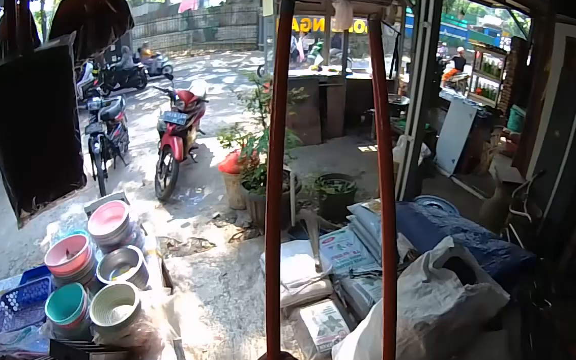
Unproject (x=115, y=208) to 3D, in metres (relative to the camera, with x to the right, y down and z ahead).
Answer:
(-0.917, 0.120, 1.476)

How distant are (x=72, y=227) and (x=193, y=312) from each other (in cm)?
90.6

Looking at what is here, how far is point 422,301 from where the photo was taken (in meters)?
0.973

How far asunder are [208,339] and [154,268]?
512 millimetres

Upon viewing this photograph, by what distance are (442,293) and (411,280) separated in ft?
0.455

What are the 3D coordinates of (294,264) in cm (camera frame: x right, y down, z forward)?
(3.2, 51.1, 185.1)

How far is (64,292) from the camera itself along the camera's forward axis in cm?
108.0

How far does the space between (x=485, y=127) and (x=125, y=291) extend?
3.591 m

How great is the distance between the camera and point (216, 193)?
3.069 metres

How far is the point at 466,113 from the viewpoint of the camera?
305.9 cm

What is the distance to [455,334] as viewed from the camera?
88.2 centimetres

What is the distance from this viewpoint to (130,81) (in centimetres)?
816.8

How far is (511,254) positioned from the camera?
117.5 cm

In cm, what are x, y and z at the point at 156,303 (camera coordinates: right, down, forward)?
(-61.5, 53.6, 125.7)

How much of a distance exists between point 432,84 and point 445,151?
2033mm

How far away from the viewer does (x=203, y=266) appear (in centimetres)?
213.4

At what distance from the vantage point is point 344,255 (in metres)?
1.998
